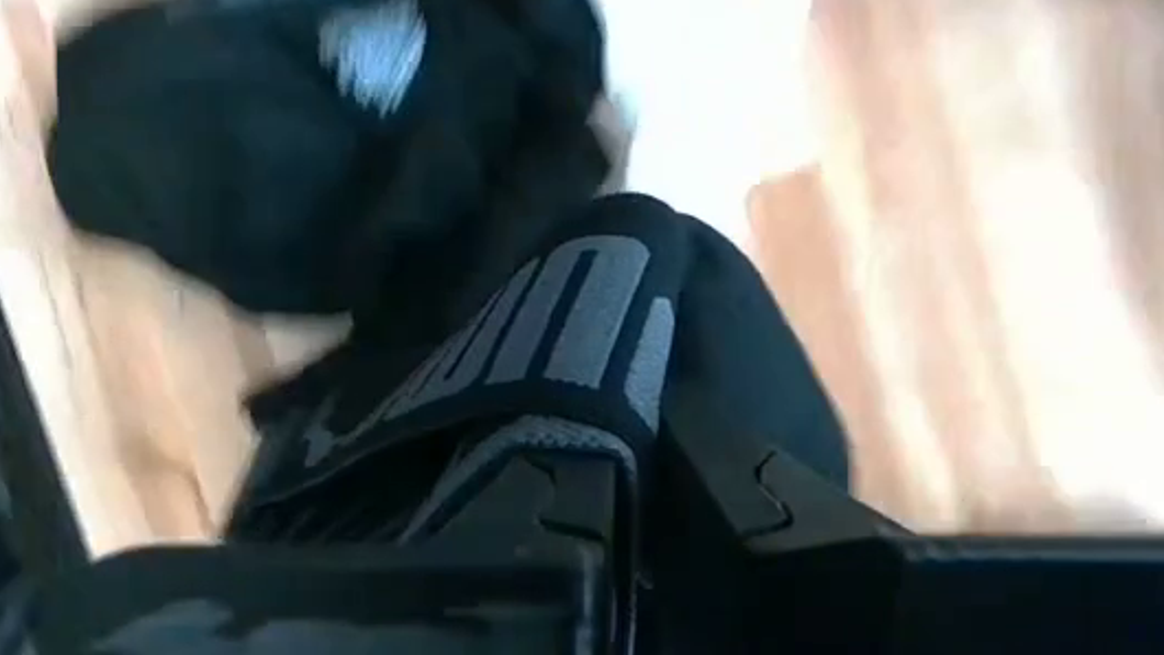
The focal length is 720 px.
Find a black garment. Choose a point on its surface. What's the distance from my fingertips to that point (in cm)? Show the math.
Where the fingertips would meet: pixel (631, 388), depth ≈ 10.9 cm
Black garment: pixel (332, 194), depth ≈ 23.7 cm
Ahead = object depth - fingertip depth = 23.7 - 10.9 = 12.8 cm
Right of the fingertips ≈ -8.7 cm
Down from the fingertips ≈ -4.3 cm
Distance = sqrt(ahead^2 + right^2 + down^2) = sqrt(12.8^2 + (-8.7)^2 + (-4.3)^2) = 16.1 cm
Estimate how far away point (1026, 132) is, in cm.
28.1
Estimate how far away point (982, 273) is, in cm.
28.4
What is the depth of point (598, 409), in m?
0.09
